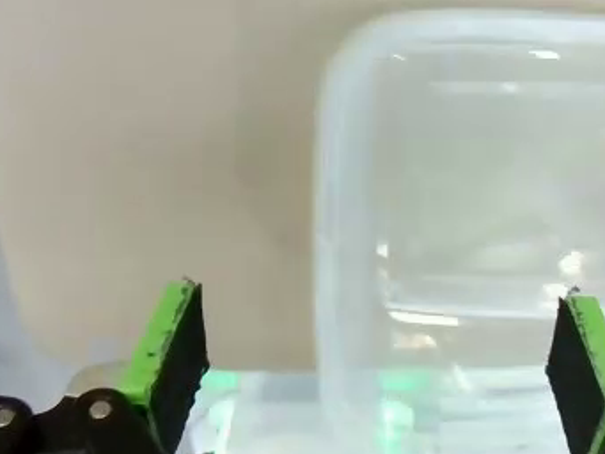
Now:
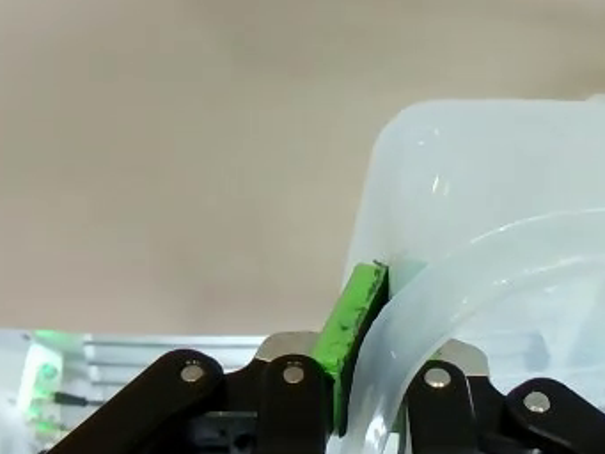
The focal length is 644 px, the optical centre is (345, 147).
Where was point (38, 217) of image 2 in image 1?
[506, 224]
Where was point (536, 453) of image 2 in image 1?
on the gripper
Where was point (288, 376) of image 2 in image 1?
on the gripper
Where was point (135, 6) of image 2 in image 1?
out of view
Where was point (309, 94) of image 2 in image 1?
out of view
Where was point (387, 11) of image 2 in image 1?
out of view
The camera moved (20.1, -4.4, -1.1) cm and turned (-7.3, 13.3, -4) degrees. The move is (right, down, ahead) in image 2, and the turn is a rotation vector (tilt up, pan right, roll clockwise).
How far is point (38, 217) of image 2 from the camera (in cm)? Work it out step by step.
In image 1: (506, 224)
Lens distortion: too large to triangulate
Estimated depth: about 37.8 cm
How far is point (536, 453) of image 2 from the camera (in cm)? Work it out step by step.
In image 1: it moves with the camera, so can't triangulate
Estimated depth: about 9.7 cm
